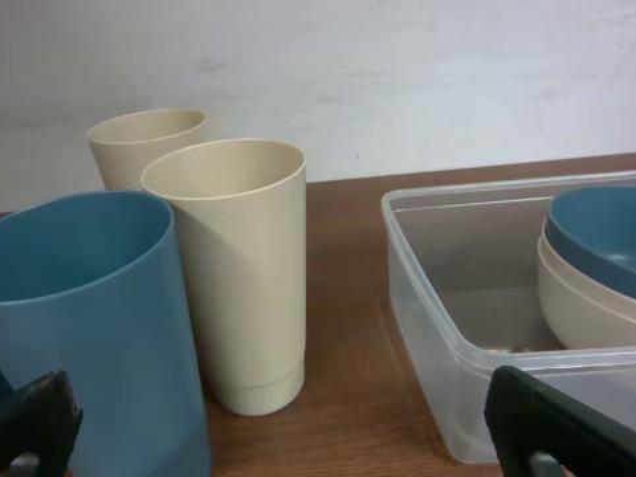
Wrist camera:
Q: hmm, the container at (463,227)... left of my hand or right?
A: right
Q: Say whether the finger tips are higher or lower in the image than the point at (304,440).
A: higher
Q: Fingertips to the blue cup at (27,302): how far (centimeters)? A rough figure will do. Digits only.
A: 11
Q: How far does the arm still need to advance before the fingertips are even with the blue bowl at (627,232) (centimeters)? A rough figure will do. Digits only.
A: 25
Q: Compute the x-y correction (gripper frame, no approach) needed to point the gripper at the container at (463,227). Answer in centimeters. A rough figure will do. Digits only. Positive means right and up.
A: [+15, -8]
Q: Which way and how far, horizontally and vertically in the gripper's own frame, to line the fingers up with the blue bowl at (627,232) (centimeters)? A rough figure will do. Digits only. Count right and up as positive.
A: [+28, -8]
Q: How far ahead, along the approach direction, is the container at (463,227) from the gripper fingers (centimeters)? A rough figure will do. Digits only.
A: 26
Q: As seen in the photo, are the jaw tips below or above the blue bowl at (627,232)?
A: below
